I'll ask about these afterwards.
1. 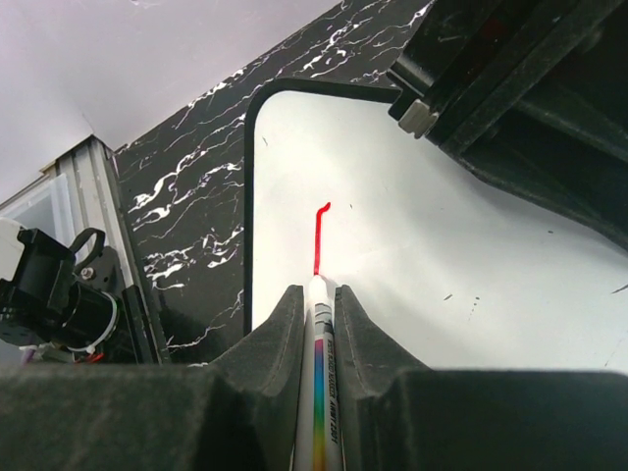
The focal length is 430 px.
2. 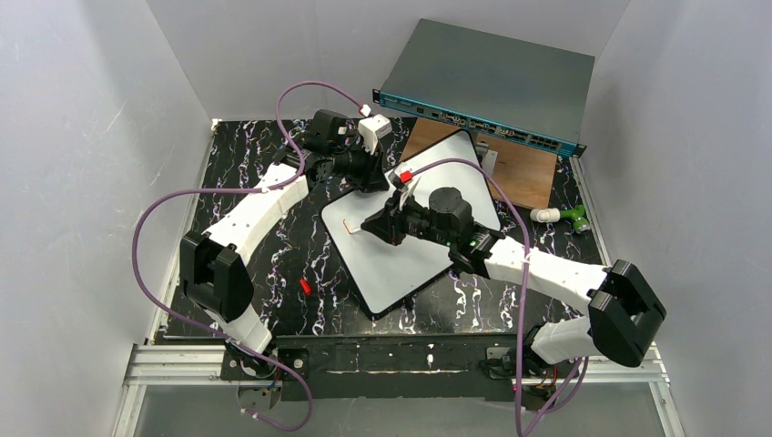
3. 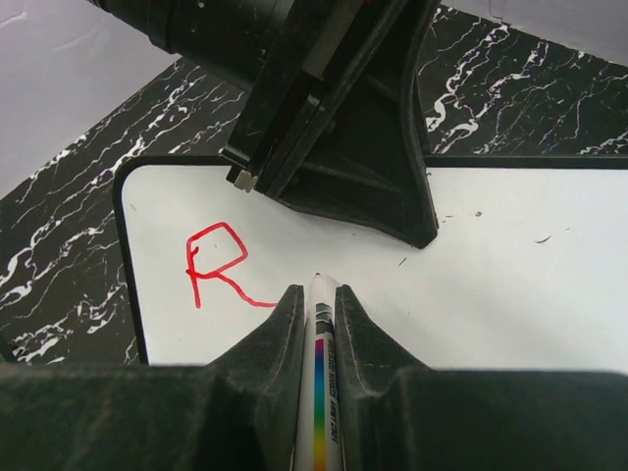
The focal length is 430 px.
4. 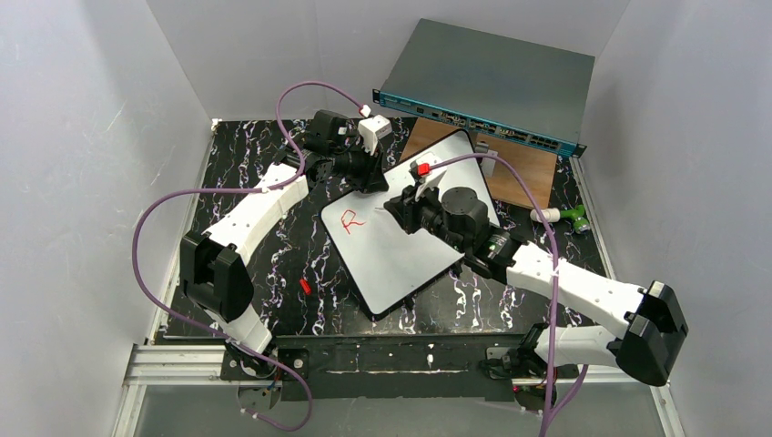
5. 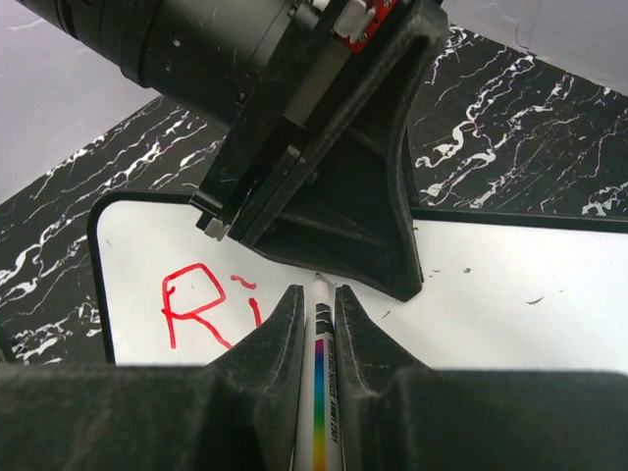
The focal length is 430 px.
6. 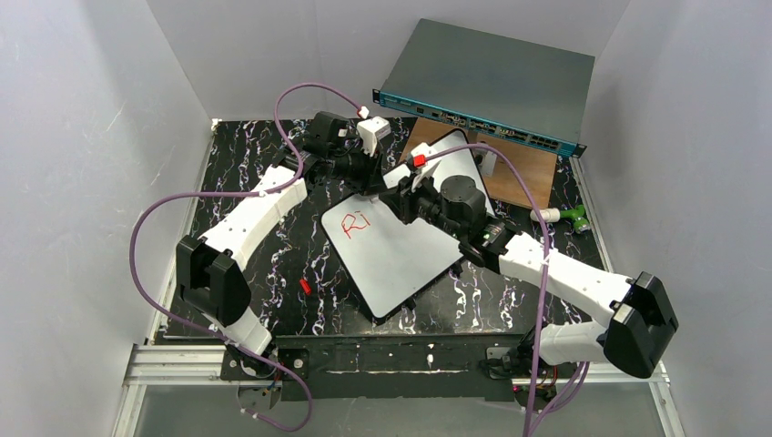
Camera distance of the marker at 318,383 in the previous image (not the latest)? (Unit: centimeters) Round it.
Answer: 10 cm
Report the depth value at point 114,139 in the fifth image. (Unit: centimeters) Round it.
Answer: 61 cm
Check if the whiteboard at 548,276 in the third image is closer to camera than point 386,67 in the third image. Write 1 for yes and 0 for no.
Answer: 0
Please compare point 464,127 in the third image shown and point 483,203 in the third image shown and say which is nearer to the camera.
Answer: point 483,203 in the third image shown
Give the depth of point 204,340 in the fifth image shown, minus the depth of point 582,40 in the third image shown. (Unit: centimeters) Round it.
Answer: -29 cm
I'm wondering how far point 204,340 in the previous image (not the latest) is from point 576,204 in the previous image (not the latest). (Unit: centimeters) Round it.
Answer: 40 cm
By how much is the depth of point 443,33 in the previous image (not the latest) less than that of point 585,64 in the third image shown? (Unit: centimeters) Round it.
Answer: 40 cm
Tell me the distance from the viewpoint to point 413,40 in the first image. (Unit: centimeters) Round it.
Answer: 9 cm
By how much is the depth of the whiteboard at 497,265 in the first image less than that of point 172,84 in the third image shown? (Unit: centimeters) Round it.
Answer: 48 cm
